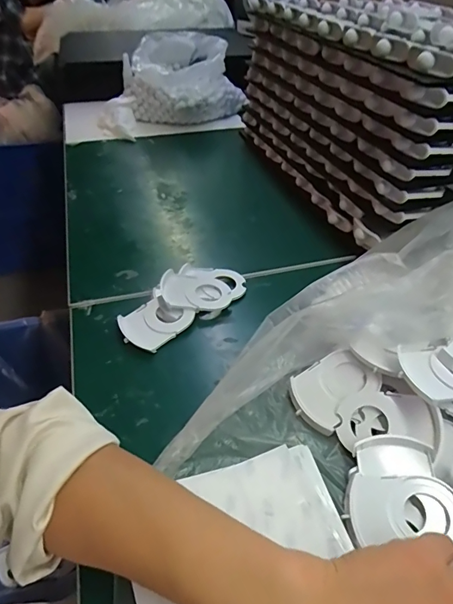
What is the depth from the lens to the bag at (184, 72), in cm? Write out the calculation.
Opposite edges: (124, 93), (243, 93)
Physical size across the line of sight ≈ 25.4 cm
Size in the image = 243 - 124 = 119 px
Focal length ≈ 420 px
Distance = focal length × physical size / size in the image = 420 × 25.4 / 119 = 89.6 cm
